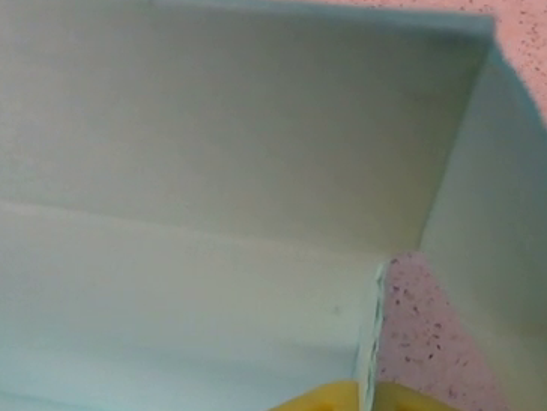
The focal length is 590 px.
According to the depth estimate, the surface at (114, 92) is 7.9 cm from the camera.
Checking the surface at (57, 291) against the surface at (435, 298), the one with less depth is the surface at (57, 291).
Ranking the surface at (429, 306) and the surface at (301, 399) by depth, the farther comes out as the surface at (429, 306).
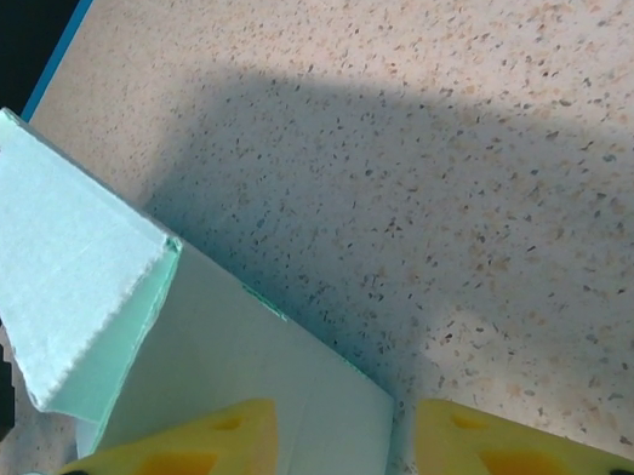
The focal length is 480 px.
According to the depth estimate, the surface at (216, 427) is 7.8 cm from the camera.
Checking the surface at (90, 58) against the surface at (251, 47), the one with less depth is the surface at (251, 47).
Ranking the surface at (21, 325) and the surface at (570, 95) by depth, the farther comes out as the surface at (570, 95).
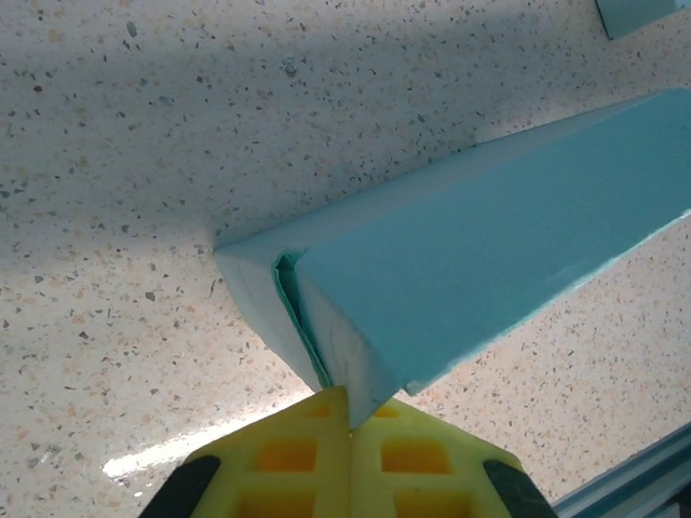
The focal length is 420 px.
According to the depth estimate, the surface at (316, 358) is 10.2 cm from the camera.
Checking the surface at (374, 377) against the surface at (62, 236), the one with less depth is the surface at (374, 377).
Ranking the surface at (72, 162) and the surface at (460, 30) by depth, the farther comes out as the surface at (460, 30).
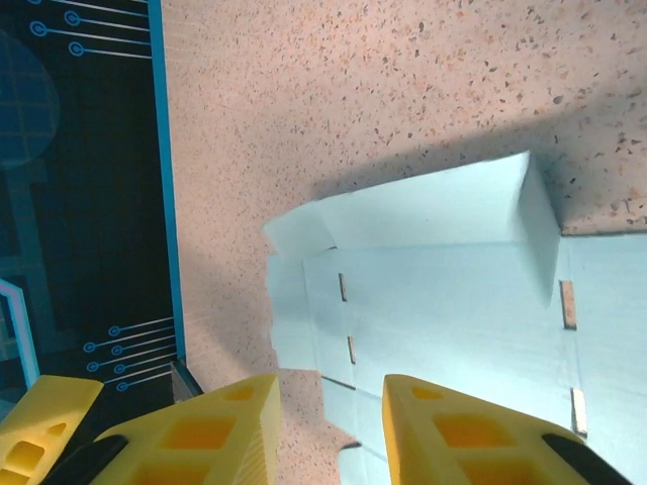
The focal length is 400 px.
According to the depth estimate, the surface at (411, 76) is 20.3 cm from the camera.
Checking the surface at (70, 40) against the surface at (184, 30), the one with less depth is the surface at (184, 30).
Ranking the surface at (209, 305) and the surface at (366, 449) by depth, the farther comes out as the surface at (209, 305).
